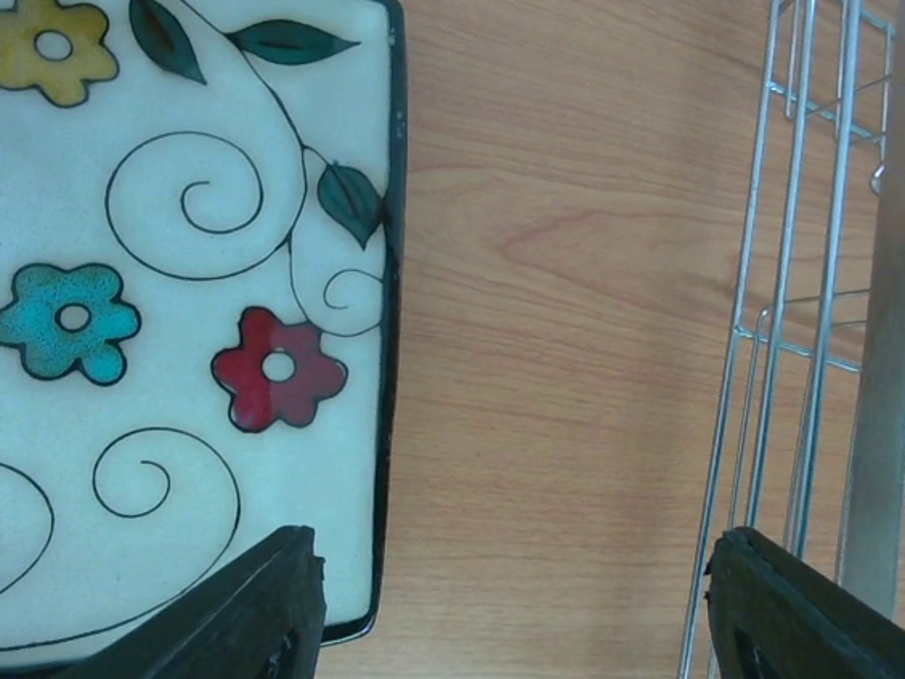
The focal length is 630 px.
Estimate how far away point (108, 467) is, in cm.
17.6
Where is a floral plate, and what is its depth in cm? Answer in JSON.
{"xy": [204, 103], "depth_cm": 19.4}
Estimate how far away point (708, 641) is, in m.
0.260
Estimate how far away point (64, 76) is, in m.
0.181
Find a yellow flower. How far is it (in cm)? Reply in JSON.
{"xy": [55, 55], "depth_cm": 18.0}
